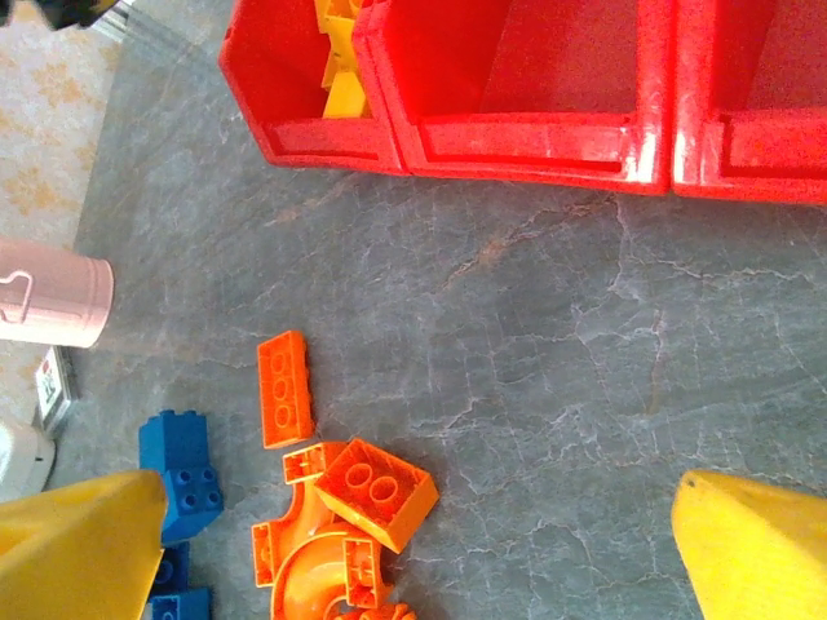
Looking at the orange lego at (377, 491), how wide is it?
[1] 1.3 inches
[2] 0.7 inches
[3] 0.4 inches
1
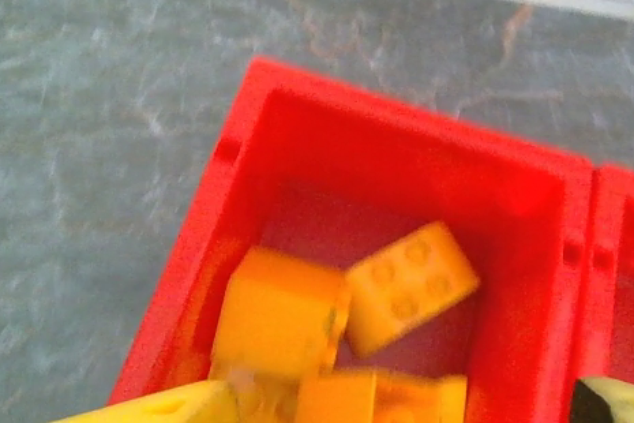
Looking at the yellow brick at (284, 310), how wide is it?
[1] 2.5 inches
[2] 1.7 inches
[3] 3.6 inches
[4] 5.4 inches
2
